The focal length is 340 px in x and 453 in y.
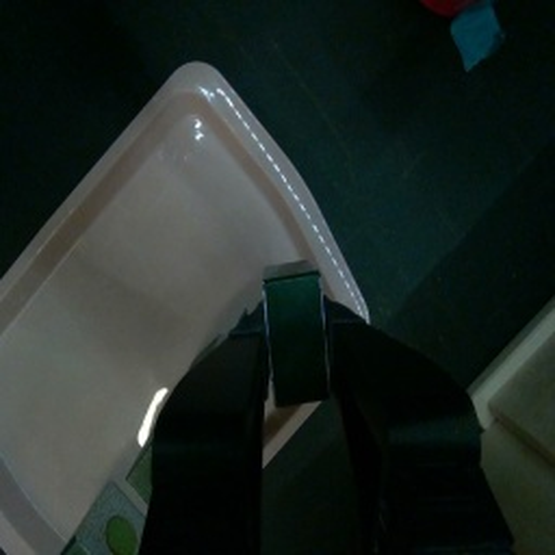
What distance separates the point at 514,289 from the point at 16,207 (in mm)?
278

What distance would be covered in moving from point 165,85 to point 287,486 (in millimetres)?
175

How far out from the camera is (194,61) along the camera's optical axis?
183 millimetres

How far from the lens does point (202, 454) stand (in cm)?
7.0

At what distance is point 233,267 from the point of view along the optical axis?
18.7 centimetres

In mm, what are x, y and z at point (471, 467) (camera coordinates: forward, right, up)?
(71, 41, -30)

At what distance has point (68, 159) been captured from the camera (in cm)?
18.5

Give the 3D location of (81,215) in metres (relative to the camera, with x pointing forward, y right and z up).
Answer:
(0.179, -0.105, 0.024)

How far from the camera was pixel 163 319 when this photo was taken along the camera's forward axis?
0.187m

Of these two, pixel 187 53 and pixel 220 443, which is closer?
pixel 220 443

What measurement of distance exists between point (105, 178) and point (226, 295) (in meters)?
0.078

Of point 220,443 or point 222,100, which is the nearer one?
point 220,443

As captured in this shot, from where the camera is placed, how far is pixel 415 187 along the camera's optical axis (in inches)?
7.36

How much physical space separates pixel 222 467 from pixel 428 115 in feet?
0.579

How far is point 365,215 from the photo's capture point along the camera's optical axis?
0.615 feet

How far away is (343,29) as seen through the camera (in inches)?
7.23

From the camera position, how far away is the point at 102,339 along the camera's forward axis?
187mm

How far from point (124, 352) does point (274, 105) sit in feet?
0.429

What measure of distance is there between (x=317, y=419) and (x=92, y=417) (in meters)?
0.127

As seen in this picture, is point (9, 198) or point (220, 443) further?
point (9, 198)

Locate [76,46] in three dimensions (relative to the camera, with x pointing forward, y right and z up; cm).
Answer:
(18.3, -11.0, 9.3)
